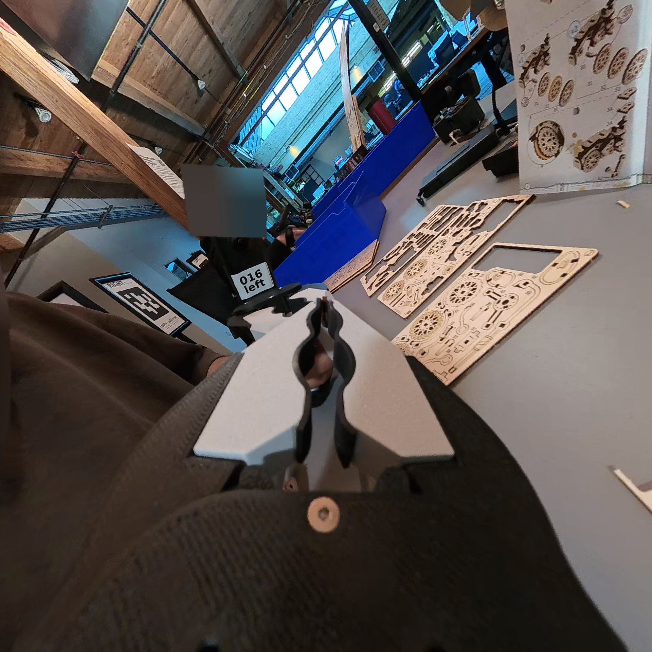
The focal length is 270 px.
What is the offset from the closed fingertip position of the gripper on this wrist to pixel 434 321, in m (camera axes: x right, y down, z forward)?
(0.096, 0.010, 0.089)

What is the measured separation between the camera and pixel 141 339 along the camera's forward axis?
412 mm

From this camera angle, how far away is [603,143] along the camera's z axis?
182 mm

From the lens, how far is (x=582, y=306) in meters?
0.15

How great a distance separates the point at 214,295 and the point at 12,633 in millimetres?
1351

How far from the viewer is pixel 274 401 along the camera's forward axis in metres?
0.08

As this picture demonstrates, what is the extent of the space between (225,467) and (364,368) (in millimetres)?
48

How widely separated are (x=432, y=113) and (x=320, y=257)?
2546 mm

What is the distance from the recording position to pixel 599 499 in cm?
10.1

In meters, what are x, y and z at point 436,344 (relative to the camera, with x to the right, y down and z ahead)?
(0.089, 0.015, 0.219)

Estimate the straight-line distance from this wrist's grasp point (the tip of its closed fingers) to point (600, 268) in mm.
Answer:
163

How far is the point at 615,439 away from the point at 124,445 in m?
0.35

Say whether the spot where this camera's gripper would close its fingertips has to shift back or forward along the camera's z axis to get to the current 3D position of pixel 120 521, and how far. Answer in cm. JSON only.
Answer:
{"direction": "back", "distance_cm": 10.0}

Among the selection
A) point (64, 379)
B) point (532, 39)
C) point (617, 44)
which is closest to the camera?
point (617, 44)

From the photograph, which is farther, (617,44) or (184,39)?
(184,39)

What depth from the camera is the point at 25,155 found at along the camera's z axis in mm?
2965

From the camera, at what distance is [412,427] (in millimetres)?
70

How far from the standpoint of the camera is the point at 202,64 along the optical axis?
4.23 meters

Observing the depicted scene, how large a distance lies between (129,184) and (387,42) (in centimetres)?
523.4

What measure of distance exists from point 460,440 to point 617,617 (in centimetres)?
8.3

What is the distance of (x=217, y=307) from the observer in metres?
1.38

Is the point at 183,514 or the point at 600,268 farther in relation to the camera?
the point at 600,268

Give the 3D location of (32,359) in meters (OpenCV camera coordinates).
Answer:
(-0.291, 0.033, 0.271)

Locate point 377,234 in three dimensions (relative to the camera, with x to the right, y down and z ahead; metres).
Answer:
(0.106, -0.189, 0.562)

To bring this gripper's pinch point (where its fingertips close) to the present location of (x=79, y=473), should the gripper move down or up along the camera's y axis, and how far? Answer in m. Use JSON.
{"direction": "down", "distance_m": 0.139}

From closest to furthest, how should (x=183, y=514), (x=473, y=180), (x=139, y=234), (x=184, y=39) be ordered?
(x=183, y=514) < (x=473, y=180) < (x=184, y=39) < (x=139, y=234)

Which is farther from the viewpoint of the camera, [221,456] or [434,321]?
[434,321]
